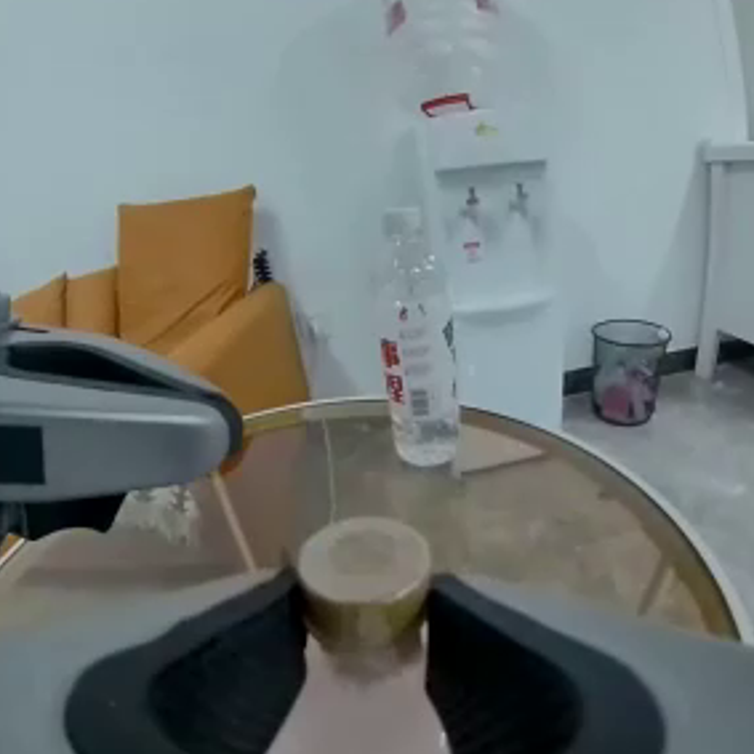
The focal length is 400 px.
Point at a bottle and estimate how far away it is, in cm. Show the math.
Location: (416, 350)
Edge pixels: (382, 340), (451, 334)
Size in the image = √((451 − 382)² + (340 − 334)²) = 69 px
Actual size ≈ 5.9 cm
Distance from the camera = focal length × actual size / size in the image = 400 × 5.9 / 69 = 34.2 cm
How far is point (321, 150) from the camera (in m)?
1.050
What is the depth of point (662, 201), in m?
1.093
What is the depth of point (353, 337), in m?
1.279
